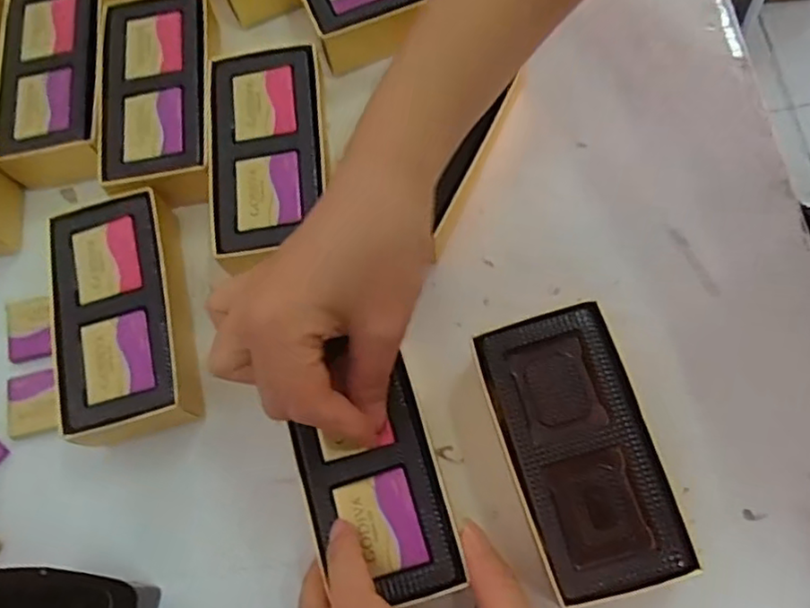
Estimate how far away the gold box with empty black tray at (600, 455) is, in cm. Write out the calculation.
Endpoints: (535, 316), (632, 594)
Real size: about 12.4 cm
Apparent size = sqrt((632 - 535)^2 + (594 - 316)^2) = 294 px
Focal length: about 640 px
Depth = focal length * real size / apparent size = 640 * 12.4 / 294 = 27.0 cm
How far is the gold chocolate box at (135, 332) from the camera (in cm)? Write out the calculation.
Endpoints: (105, 200), (137, 435)
Real size: about 11.6 cm
Apparent size = sqrt((137 - 105)^2 + (435 - 200)^2) = 237 px
Depth = focal length * real size / apparent size = 640 * 11.6 / 237 = 31.3 cm
